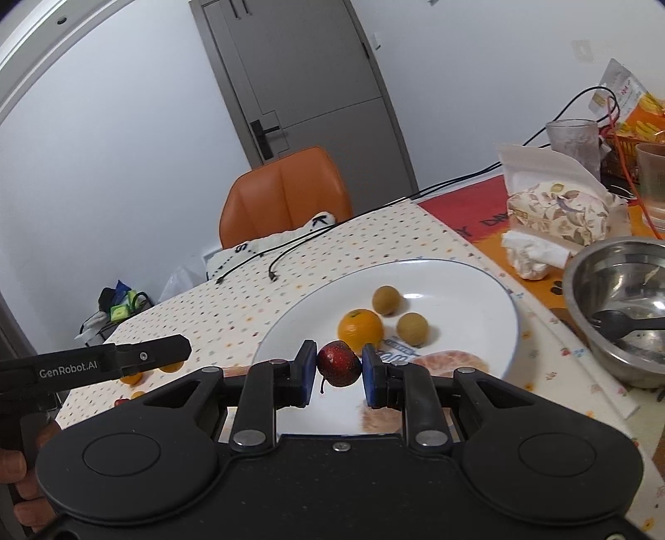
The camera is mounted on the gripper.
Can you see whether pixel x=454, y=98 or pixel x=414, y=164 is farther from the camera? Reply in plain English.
Of pixel x=454, y=98 and pixel x=414, y=164, the one sitting further away is pixel x=414, y=164.
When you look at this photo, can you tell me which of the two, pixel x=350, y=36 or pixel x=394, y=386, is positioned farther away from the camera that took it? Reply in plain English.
Ranking pixel x=350, y=36 and pixel x=394, y=386 by depth, the farther comes out as pixel x=350, y=36.
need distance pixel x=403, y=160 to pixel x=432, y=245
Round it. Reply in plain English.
Pixel x=403, y=160 and pixel x=432, y=245 sit about 61 inches from each other.
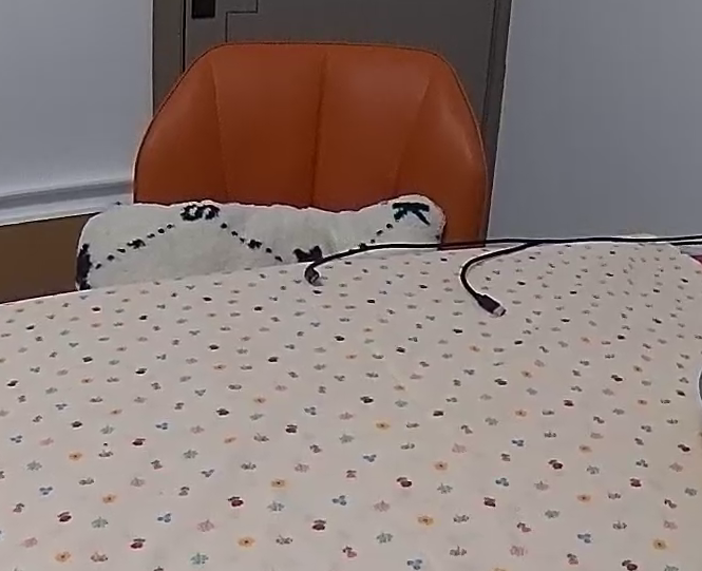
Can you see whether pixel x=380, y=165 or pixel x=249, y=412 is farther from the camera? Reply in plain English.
Of pixel x=380, y=165 and pixel x=249, y=412, the one sitting further away is pixel x=380, y=165.
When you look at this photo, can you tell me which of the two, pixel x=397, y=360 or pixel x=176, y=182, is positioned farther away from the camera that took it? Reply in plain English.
Ranking pixel x=397, y=360 and pixel x=176, y=182 by depth, the farther comes out as pixel x=176, y=182.
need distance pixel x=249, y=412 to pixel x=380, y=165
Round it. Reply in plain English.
Pixel x=249, y=412 and pixel x=380, y=165 sit about 27 inches from each other.
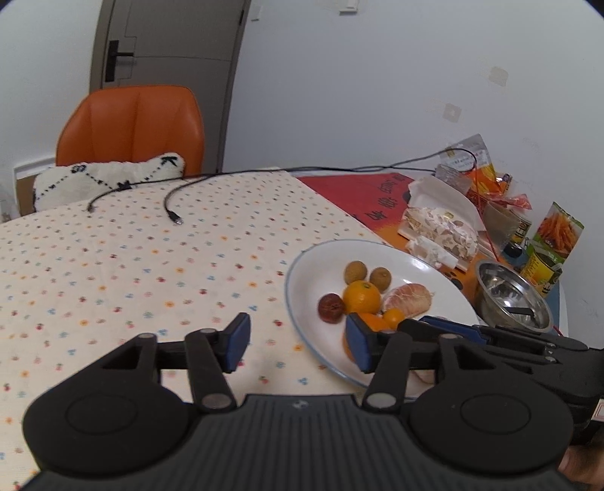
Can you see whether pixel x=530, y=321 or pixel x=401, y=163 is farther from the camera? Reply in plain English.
Of pixel x=530, y=321 and pixel x=401, y=163, the one sitting further away is pixel x=401, y=163.
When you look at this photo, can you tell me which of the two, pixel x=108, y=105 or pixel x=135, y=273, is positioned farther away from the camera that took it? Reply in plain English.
Ranking pixel x=108, y=105 and pixel x=135, y=273 by depth, the farther comes out as pixel x=108, y=105.
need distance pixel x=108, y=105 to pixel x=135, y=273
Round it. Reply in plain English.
Pixel x=108, y=105 and pixel x=135, y=273 sit about 28 inches from each other.
